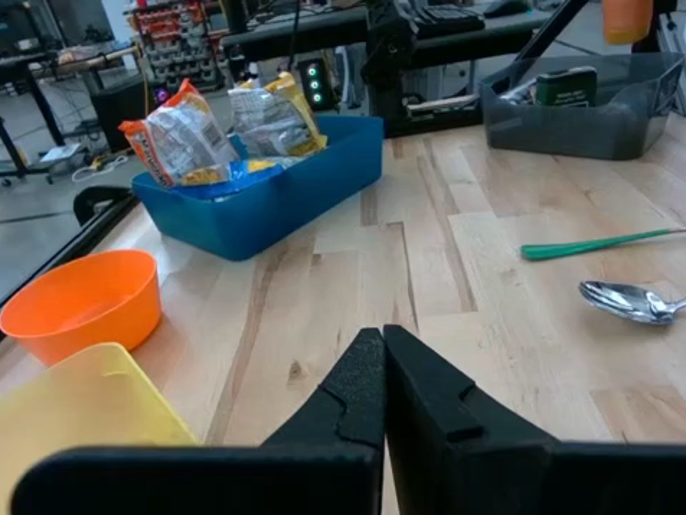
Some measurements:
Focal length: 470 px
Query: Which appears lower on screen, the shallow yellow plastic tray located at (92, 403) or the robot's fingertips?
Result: the shallow yellow plastic tray located at (92, 403)
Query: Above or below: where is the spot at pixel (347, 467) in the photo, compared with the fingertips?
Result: below
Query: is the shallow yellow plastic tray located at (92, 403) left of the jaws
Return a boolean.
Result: true
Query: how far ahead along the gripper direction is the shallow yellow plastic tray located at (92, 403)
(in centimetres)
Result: about 12.1 centimetres
